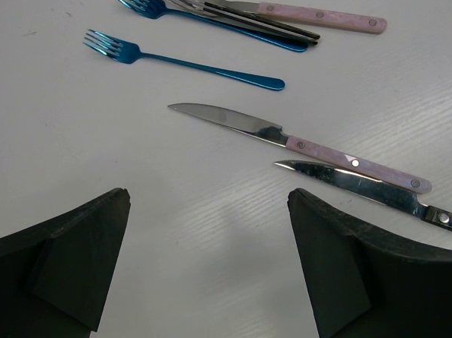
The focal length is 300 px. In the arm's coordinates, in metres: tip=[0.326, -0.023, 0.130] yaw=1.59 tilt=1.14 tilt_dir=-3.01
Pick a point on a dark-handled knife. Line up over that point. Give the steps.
Dark-handled knife: pixel (368, 190)
Where the gripper would land: (245, 209)
Offset right in the image ≈ 0.101 m
Offset up in the image ≈ 0.012 m
Image right, in the arm's axes = (cos(yaw), sin(yaw)) = (cos(1.59), sin(1.59)) = (-0.019, 1.000)
Image up, in the arm's axes = (-sin(yaw), cos(yaw)) = (-1.000, -0.019)
Move = offset right × image right + offset up × image up = 0.101 × (-0.019, 1.000) + 0.012 × (-1.000, -0.019) = (-0.014, 0.101) m
Target = tip + move = (0.326, -0.023) + (-0.014, 0.101) = (0.312, 0.078) m
Length of the move = √((-0.014)² + 0.101²) = 0.102 m
Already lined up (within 0.02 m)? 0.102 ≥ 0.02, so no
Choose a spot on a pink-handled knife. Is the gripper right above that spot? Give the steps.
Pink-handled knife: pixel (300, 144)
Where the gripper would land: (245, 209)
Offset right in the image ≈ 0.050 m
Offset up in the image ≈ 0.053 m
Image right, in the arm's axes = (cos(yaw), sin(yaw)) = (cos(1.59), sin(1.59)) = (-0.019, 1.000)
Image up, in the arm's axes = (-sin(yaw), cos(yaw)) = (-1.000, -0.019)
Move = offset right × image right + offset up × image up = 0.050 × (-0.019, 1.000) + 0.053 × (-1.000, -0.019) = (-0.054, 0.049) m
Target = tip + move = (0.326, -0.023) + (-0.054, 0.049) = (0.272, 0.026) m
Length of the move = √((-0.054)² + 0.049²) = 0.073 m
Lined up (within 0.02 m)? 0.073 ≥ 0.02, so no
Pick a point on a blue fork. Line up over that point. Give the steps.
Blue fork: pixel (178, 64)
Where the gripper would land: (245, 209)
Offset right in the image ≈ -0.062 m
Offset up in the image ≈ 0.146 m
Image right, in the arm's axes = (cos(yaw), sin(yaw)) = (cos(1.59), sin(1.59)) = (-0.019, 1.000)
Image up, in the arm's axes = (-sin(yaw), cos(yaw)) = (-1.000, -0.019)
Move = offset right × image right + offset up × image up = -0.062 × (-0.019, 1.000) + 0.146 × (-1.000, -0.019) = (-0.145, -0.065) m
Target = tip + move = (0.326, -0.023) + (-0.145, -0.065) = (0.181, -0.088) m
Length of the move = √((-0.145)² + (-0.065)²) = 0.159 m
Already lined up (within 0.02 m)? 0.159 ≥ 0.02, so no
